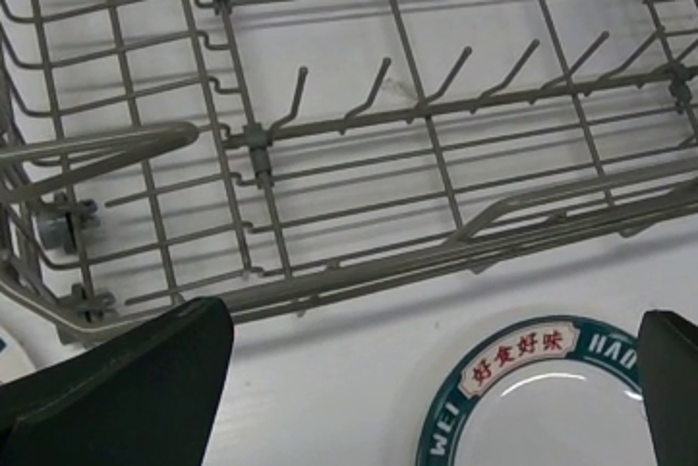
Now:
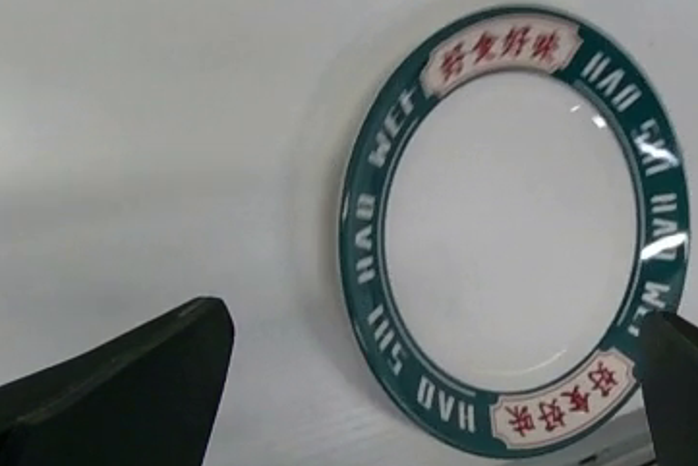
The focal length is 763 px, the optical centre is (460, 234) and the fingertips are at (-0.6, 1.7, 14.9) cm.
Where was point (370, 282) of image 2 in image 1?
out of view
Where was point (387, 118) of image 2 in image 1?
[439, 422]
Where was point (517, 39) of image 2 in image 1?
[528, 343]
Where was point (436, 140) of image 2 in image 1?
[481, 429]
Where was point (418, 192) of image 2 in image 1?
out of view
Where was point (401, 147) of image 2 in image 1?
[456, 439]
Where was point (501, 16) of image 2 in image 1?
[510, 332]
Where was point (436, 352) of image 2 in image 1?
out of view
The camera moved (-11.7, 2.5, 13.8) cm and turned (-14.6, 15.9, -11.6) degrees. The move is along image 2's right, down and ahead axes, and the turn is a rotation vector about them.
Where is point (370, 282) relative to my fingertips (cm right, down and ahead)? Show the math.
In image 1: out of view, so can't triangulate
Depth: about 29.8 cm
Right of the camera = (x - centre x) * depth / focal length = (370 - 460) * 29.8 / 763 = -3.5 cm
Down from the camera = (y - centre y) * depth / focal length = (282 - 234) * 29.8 / 763 = 1.9 cm
Offset = (right, down, depth) - fingertips = (-3.5, 1.9, 29.8) - (-0.6, 1.7, 14.9) = (-2.9, 0.2, 14.9) cm
Between the fingers? no
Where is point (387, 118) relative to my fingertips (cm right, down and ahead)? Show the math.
In image 1: (439, 422)
Lens distortion: small
Corrected for the turn = (439, 422) rotated by (14.6, -15.9, 11.6) degrees = (205, 198)
Parallax in x = 205 - 387 = -182 px
Pixels from centre = 205 - 460 = -255 px
Depth = (focal length * move right - pixels from centre * move ahead) / parallax = (763 * (-11.7) - (-255) * 13.8) / (-182) = (-8927.1 - (-3519)) / (-182) = -5408.1 / (-182) = 29.7 cm
Right of the camera = (x - centre x) * depth / focal length = (387 - 460) * 29.7 / 763 = -2.8 cm
Down from the camera = (y - centre y) * depth / focal length = (118 - 234) * 29.7 / 763 = -4.5 cm
Offset = (right, down, depth) - fingertips = (-2.8, -4.5, 29.7) - (-0.6, 1.7, 14.9) = (-2.2, -6.2, 14.8) cm
Between the fingers? no
